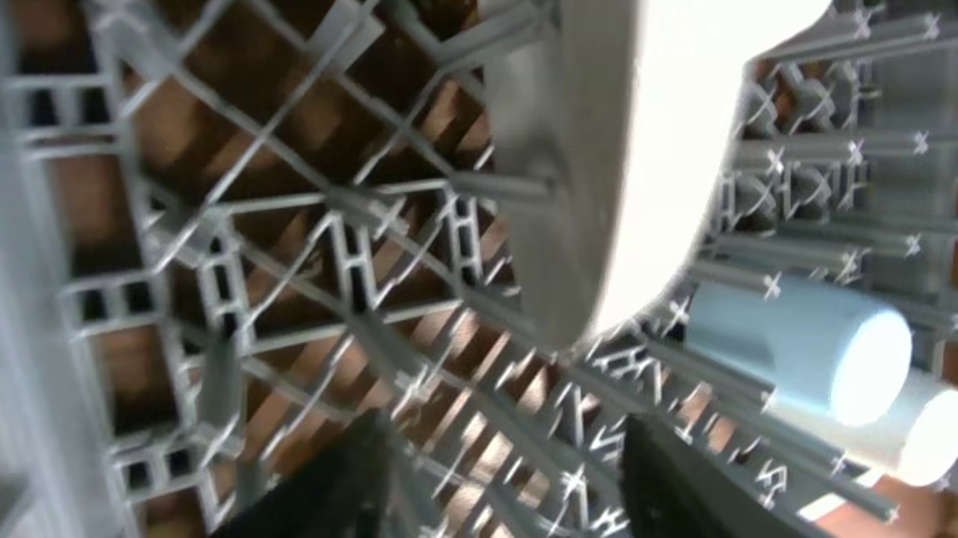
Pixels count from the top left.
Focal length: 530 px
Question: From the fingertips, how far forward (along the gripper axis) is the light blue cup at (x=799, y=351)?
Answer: 126 millimetres

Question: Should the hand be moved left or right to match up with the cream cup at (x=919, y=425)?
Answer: right

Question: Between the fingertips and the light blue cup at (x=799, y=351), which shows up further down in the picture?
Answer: the fingertips

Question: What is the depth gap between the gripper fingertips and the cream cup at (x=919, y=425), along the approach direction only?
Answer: 134 millimetres

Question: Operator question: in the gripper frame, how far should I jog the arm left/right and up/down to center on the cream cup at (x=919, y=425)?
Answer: right 209 millimetres / down 122 millimetres

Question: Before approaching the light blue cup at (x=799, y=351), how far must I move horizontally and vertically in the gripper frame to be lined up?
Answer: right 132 millimetres / down 71 millimetres

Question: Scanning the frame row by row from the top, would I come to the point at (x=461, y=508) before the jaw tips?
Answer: no

